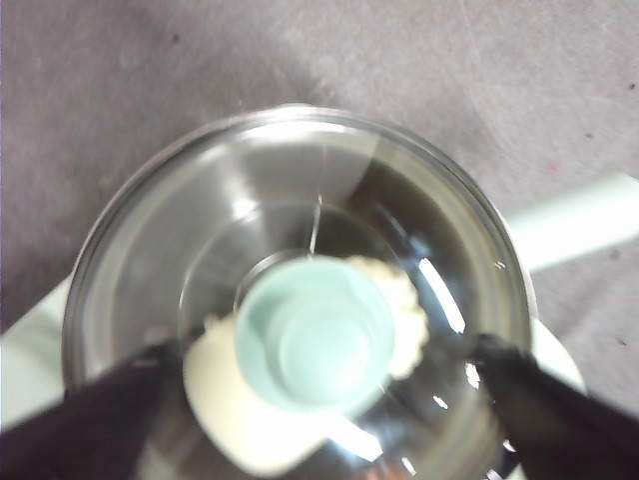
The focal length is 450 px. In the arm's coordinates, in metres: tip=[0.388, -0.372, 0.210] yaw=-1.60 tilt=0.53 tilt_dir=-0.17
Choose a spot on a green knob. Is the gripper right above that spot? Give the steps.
Green knob: at (315, 345)
Spot straight below the gripper: (330, 349)
Error right in the picture ≈ -0.005 m
Error up in the picture ≈ 0.002 m
Picture right, in the arm's axes = (cos(yaw), sin(yaw)) = (cos(-1.60), sin(-1.60)) = (-0.029, -1.000)
Picture up, in the arm's axes = (-sin(yaw), cos(yaw)) = (1.000, -0.029)
Move = error right × picture right + error up × picture up = -0.005 × (-0.029, -1.000) + 0.002 × (1.000, -0.029) = (0.002, 0.005) m
Goal = tip + move = (0.388, -0.372) + (0.002, 0.005) = (0.390, -0.367) m
Length of the move = √(0.002² + 0.005²) = 0.005 m
Lined up (within 0.02 m)? 0.005 < 0.02, so yes
